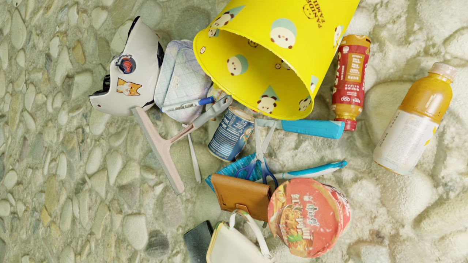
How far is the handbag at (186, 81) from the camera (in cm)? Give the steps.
Edge pixels: (192, 41), (172, 118)
True size across the view ≈ 19.9 cm
Size in pixels = √((192 − 172)² + (118 − 41)²) = 80 px
Focal length ≈ 340 px
Depth = focal length × true size ÷ size in pixels = 340 × 19.9 ÷ 80 = 84.6 cm
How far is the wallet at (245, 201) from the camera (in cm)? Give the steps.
Edge pixels: (210, 181), (271, 195)
True size across the view ≈ 13.1 cm
Size in pixels = √((271 − 210)² + (195 − 181)²) = 63 px
Depth = focal length × true size ÷ size in pixels = 340 × 13.1 ÷ 63 = 70.7 cm
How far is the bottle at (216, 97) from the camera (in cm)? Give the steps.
Edge pixels: (222, 90), (210, 120)
True size across the view ≈ 7.8 cm
Size in pixels = √((222 − 210)² + (120 − 90)²) = 32 px
Depth = focal length × true size ÷ size in pixels = 340 × 7.8 ÷ 32 = 82.9 cm
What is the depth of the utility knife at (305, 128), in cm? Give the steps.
Edge pixels: (257, 124), (343, 130)
True size across the view ≈ 17.9 cm
Size in pixels = √((343 − 257)² + (130 − 124)²) = 86 px
Depth = focal length × true size ÷ size in pixels = 340 × 17.9 ÷ 86 = 70.8 cm
